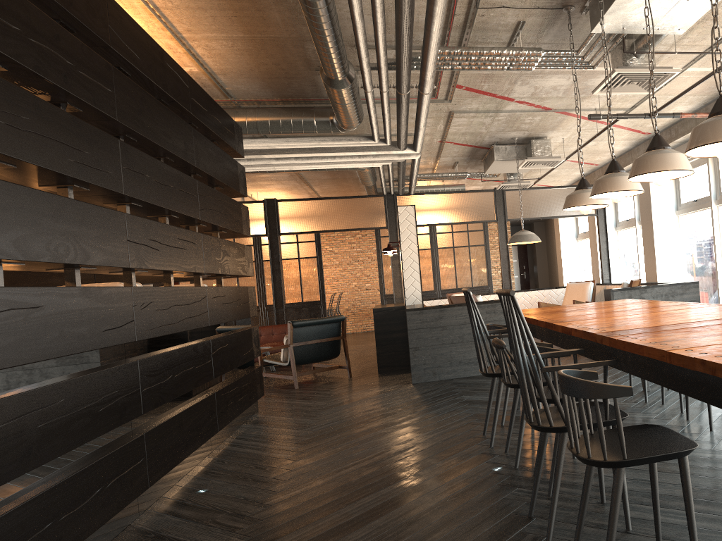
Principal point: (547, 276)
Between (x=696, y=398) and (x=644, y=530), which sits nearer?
(x=696, y=398)

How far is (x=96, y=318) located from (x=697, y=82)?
4.97 metres

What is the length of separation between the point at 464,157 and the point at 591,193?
6223 mm

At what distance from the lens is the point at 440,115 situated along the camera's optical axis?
7.09 m

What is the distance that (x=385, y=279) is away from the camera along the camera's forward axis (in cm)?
1143

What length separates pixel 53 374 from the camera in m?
2.42

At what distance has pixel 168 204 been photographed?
3.66 metres

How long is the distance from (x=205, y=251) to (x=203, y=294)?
35cm

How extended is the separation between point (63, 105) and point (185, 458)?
6.89 feet

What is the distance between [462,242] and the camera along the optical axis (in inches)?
465

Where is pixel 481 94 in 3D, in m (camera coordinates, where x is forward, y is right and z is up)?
(6.44, -0.72, 2.00)

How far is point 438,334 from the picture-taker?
6484 millimetres

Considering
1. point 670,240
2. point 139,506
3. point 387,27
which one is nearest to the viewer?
point 139,506

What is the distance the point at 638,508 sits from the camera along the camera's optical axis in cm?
261

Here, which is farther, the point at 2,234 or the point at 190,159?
the point at 190,159

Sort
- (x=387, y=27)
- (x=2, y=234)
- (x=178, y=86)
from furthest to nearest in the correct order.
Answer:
(x=387, y=27), (x=178, y=86), (x=2, y=234)

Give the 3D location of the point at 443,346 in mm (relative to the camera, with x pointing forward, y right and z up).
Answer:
(6494, -1148, -782)

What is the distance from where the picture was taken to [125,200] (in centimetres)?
324

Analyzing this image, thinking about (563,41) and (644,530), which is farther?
(563,41)

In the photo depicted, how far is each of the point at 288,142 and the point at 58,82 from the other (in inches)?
155

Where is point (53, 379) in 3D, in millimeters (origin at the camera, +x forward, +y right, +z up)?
(2419, -2032, -425)

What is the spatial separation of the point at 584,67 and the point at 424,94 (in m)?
1.44

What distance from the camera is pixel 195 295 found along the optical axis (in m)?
4.01
